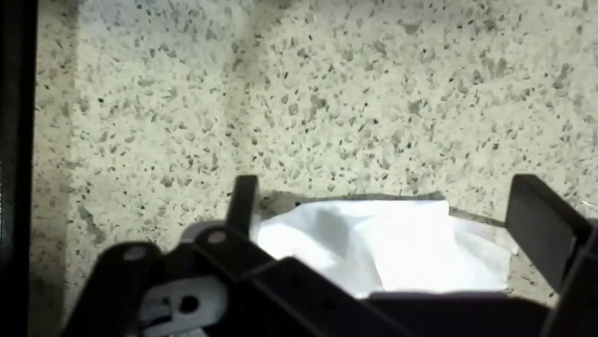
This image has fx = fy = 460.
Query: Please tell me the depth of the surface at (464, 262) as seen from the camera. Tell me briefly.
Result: 24.7 cm.
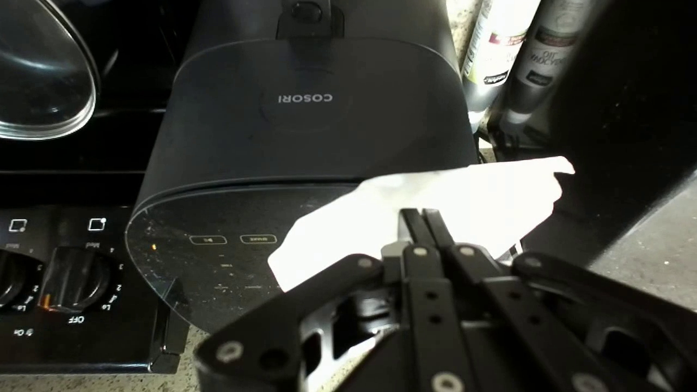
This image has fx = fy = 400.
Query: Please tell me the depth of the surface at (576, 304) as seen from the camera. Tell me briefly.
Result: 10.7 cm.
